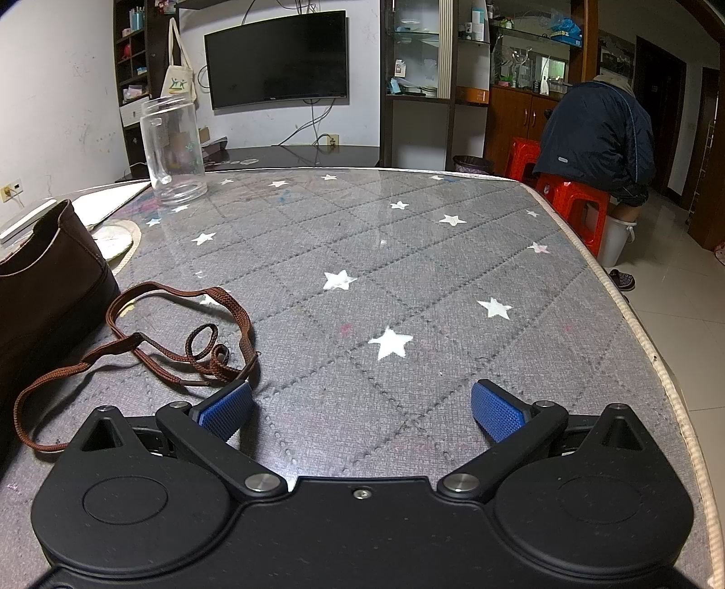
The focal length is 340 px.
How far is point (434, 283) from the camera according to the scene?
22.1cm

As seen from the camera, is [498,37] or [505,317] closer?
[505,317]

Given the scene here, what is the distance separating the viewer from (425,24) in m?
1.402

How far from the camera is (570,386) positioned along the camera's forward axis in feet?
0.483

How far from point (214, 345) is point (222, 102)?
2579 mm

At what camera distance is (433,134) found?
1920 mm

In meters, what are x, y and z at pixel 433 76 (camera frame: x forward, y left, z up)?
(1.534, -0.387, 1.224)

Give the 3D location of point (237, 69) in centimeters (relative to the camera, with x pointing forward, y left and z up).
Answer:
(186.7, 88.0, 163.6)

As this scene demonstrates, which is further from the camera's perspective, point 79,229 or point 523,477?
point 79,229

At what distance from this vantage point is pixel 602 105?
0.977m

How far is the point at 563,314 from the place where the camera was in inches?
7.65

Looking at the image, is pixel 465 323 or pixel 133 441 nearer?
pixel 133 441

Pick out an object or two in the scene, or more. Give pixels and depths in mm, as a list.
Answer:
- person [597,131]: 1034 mm

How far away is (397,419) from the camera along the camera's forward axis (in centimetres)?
13.9

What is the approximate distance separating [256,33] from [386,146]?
1262 millimetres

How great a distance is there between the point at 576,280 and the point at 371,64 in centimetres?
218.1

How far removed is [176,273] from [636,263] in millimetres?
2321

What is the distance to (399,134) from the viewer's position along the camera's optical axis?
6.433ft
